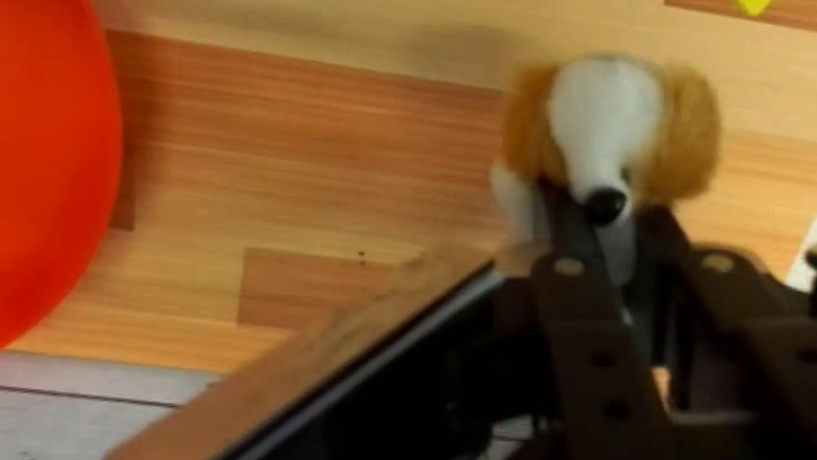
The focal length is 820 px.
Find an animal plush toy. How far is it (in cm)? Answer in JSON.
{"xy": [607, 118], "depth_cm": 16.1}
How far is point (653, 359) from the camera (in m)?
0.139
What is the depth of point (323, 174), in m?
0.231
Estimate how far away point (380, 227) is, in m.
0.240
